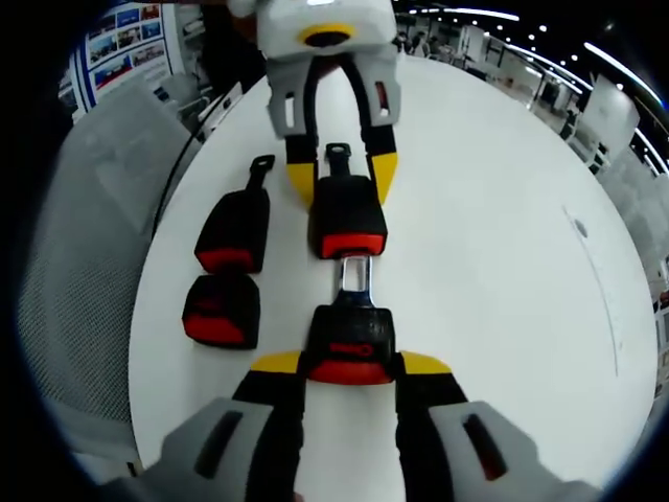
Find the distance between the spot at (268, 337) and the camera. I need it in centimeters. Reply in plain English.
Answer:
From where the picture was taken, the spot at (268, 337) is about 13.9 cm away.
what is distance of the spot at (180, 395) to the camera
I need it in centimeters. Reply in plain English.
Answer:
Measured from the camera, the spot at (180, 395) is 10.9 cm away.
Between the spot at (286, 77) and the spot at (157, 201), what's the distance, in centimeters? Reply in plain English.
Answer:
The straight-line distance between the spot at (286, 77) and the spot at (157, 201) is 23.5 cm.
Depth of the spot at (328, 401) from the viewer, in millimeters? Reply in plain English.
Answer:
In camera coordinates, the spot at (328, 401) has a depth of 118 mm.
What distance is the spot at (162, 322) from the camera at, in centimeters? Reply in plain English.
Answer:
The estimated depth of the spot at (162, 322) from the camera is 13.7 cm.
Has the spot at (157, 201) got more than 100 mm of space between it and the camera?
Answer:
Yes.
